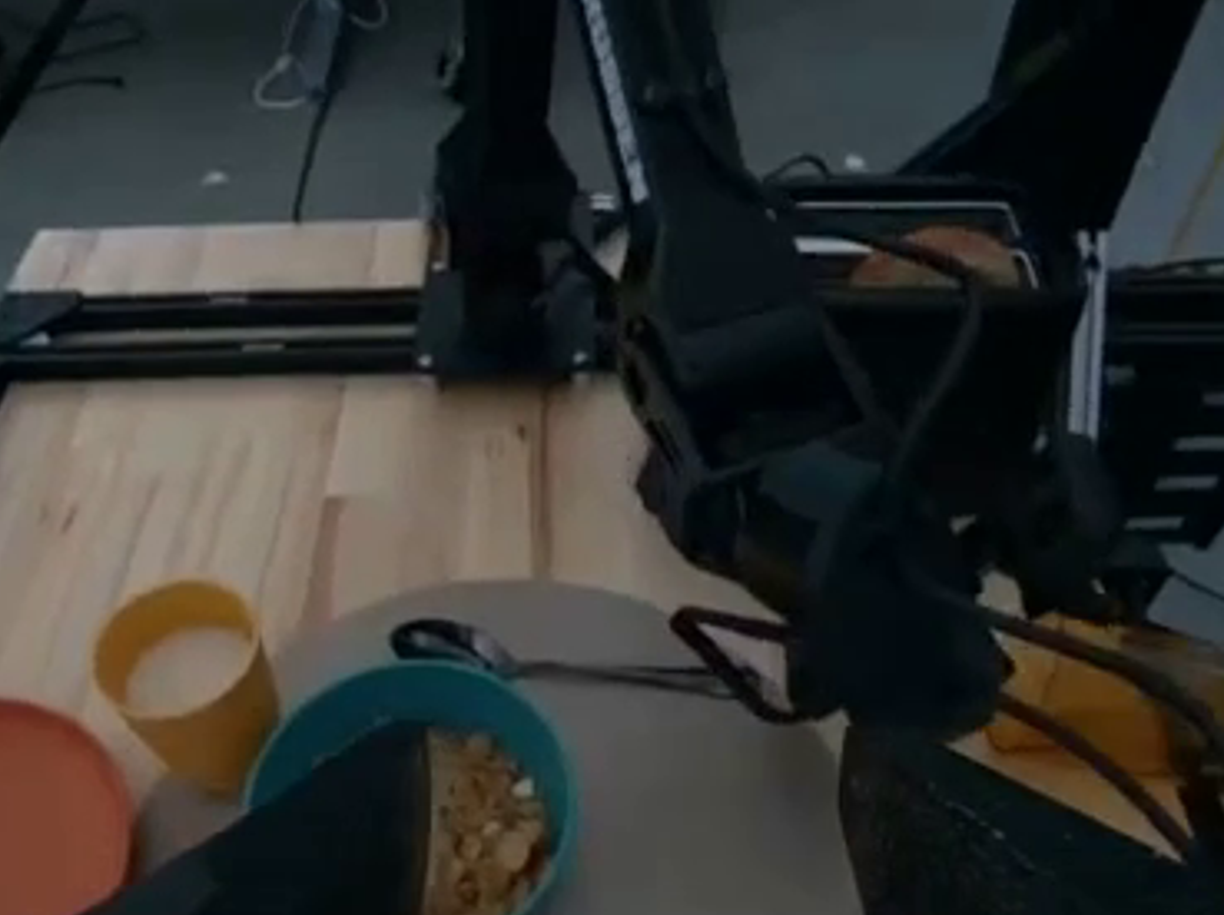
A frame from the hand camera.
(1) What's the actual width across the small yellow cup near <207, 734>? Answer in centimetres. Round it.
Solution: The small yellow cup near <207, 734> is roughly 9 cm across.
